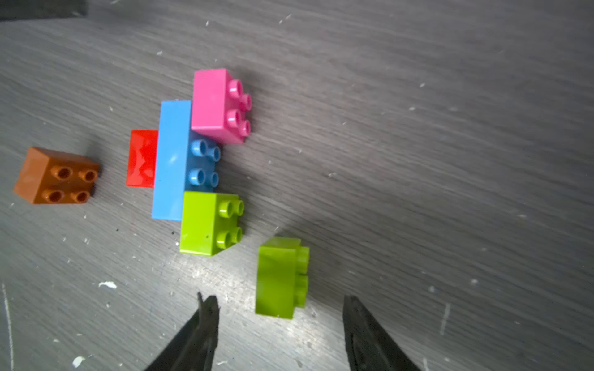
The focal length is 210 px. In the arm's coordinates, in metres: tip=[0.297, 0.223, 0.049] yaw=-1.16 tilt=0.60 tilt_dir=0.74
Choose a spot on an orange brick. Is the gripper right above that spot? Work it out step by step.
Orange brick: pixel (58, 175)
Spot straight below the gripper: (291, 304)
Error right in the image ≈ -0.160 m
Error up in the image ≈ 0.060 m
Image right, in the arm's axes = (cos(yaw), sin(yaw)) = (cos(-1.16), sin(-1.16)) = (0.399, -0.917)
Image up, in the arm's axes = (-sin(yaw), cos(yaw)) = (0.917, 0.399)
Move = error right × image right + error up × image up = -0.160 × (0.399, -0.917) + 0.060 × (0.917, 0.399) = (-0.009, 0.171) m
Goal = tip + move = (0.297, 0.223) + (-0.009, 0.171) = (0.288, 0.394) m
Length of the move = √((-0.009)² + 0.171²) = 0.171 m
Lined up (within 0.02 m)? 0.171 ≥ 0.02, so no
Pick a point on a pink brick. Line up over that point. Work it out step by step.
Pink brick: pixel (221, 103)
Spot straight below the gripper: (291, 304)
Error right in the image ≈ -0.038 m
Error up in the image ≈ 0.092 m
Image right, in the arm's axes = (cos(yaw), sin(yaw)) = (cos(-1.16), sin(-1.16)) = (0.399, -0.917)
Image up, in the arm's axes = (-sin(yaw), cos(yaw)) = (0.917, 0.399)
Move = error right × image right + error up × image up = -0.038 × (0.399, -0.917) + 0.092 × (0.917, 0.399) = (0.069, 0.072) m
Goal = tip + move = (0.297, 0.223) + (0.069, 0.072) = (0.366, 0.295) m
Length of the move = √(0.069² + 0.072²) = 0.100 m
Already lined up (within 0.02 m)? 0.100 ≥ 0.02, so no
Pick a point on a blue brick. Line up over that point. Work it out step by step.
Blue brick: pixel (188, 153)
Spot straight below the gripper: (291, 304)
Error right in the image ≈ -0.057 m
Error up in the image ≈ 0.069 m
Image right, in the arm's axes = (cos(yaw), sin(yaw)) = (cos(-1.16), sin(-1.16)) = (0.399, -0.917)
Image up, in the arm's axes = (-sin(yaw), cos(yaw)) = (0.917, 0.399)
Move = error right × image right + error up × image up = -0.057 × (0.399, -0.917) + 0.069 × (0.917, 0.399) = (0.041, 0.080) m
Goal = tip + move = (0.297, 0.223) + (0.041, 0.080) = (0.338, 0.303) m
Length of the move = √(0.041² + 0.080²) = 0.090 m
Already lined up (within 0.02 m)? 0.090 ≥ 0.02, so no
